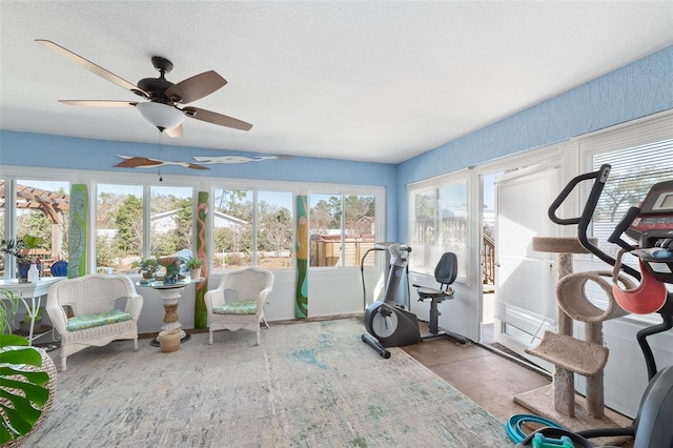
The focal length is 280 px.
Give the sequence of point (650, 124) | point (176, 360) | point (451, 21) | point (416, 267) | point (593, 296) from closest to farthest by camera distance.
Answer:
point (451, 21)
point (650, 124)
point (593, 296)
point (176, 360)
point (416, 267)

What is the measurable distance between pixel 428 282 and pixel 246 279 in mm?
2616

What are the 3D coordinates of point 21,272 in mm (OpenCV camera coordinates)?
(-3485, 541, 3137)

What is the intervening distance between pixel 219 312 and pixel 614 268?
3468 mm

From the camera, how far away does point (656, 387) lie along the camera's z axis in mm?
1319

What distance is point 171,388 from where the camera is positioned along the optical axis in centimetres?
241

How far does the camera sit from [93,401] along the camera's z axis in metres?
2.22

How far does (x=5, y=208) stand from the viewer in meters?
3.42

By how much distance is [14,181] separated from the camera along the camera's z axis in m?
3.44

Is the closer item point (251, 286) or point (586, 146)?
point (586, 146)

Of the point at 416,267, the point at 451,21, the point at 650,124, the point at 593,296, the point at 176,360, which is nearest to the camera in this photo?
the point at 451,21

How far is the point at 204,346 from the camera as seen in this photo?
330 centimetres

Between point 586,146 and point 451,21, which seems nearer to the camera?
point 451,21

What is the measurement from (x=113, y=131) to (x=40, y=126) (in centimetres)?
71

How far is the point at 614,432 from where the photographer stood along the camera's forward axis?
5.72 feet

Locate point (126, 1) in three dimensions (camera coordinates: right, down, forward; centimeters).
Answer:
(-107, -114, 145)

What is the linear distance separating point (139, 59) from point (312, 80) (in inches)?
47.1

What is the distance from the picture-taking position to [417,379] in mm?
2557

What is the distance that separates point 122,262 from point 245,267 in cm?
159

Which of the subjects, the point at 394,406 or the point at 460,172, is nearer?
the point at 394,406

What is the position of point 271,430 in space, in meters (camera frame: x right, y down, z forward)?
(-0.43, 1.39, 1.91)

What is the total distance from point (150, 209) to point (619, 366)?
16.9 feet

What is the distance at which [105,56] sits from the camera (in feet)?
6.25
